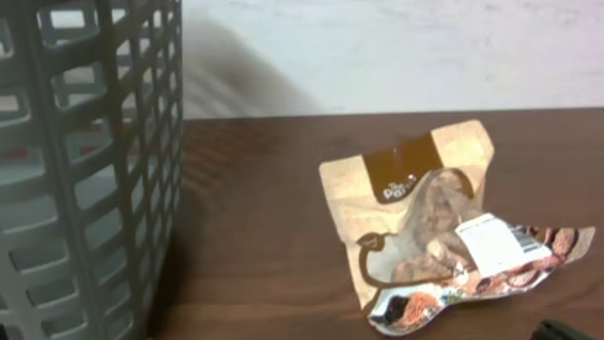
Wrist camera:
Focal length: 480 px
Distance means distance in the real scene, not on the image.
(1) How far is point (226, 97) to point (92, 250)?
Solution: 42.0 cm
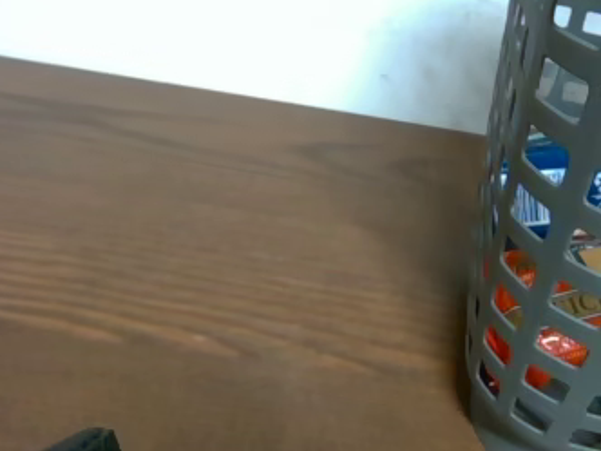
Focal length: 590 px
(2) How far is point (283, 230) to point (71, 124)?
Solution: 22.1 cm
